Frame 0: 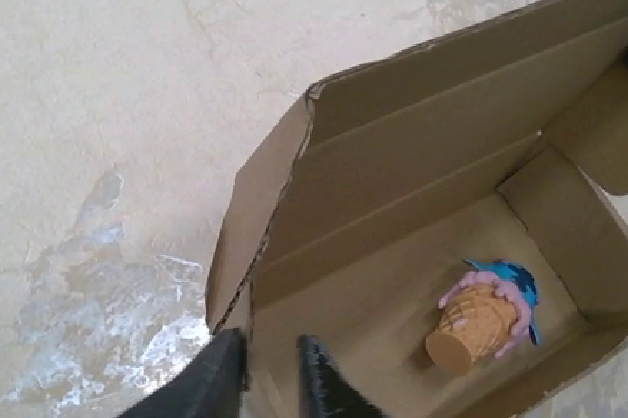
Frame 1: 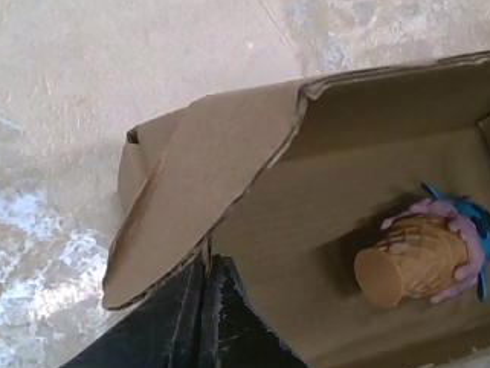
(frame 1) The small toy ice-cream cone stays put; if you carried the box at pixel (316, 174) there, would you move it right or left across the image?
right
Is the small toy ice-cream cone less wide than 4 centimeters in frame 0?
yes
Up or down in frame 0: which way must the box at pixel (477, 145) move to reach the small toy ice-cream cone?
down
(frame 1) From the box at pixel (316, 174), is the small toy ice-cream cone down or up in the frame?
down
